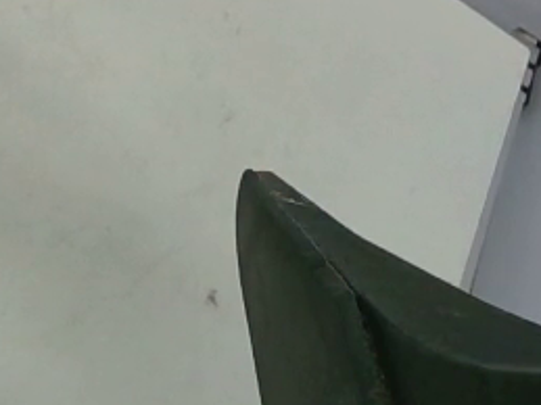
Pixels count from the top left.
Query: does the surface at (487,103) sit closer to the lens than the surface at (151,349) does
A: No
B: Yes
Result: A
Query: How far back from the lens is the surface at (65,107)?
A: 36.7 centimeters
B: 94.0 centimeters
C: 58.7 centimeters
Result: C
Query: What's the depth to the surface at (328,44)?
A: 71.3 centimeters
B: 32.5 centimeters
Result: A
